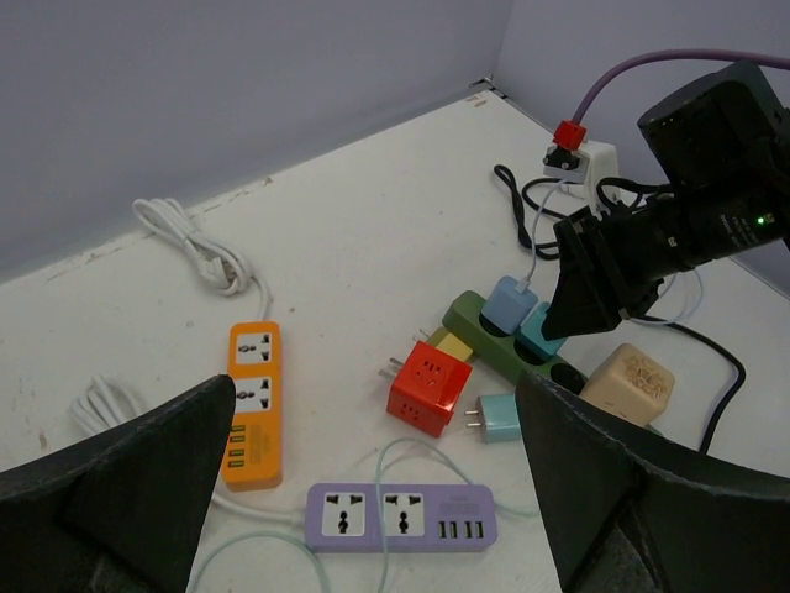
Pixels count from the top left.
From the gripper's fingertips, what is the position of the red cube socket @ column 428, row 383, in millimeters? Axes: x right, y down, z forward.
(32, 51, 290)
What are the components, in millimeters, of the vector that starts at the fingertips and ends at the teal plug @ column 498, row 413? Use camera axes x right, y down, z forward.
(100, 84, 314)
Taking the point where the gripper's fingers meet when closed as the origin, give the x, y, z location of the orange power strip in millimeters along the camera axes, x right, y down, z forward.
(-120, 107, 264)
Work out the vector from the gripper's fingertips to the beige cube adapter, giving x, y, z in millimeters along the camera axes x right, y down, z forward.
(203, 49, 262)
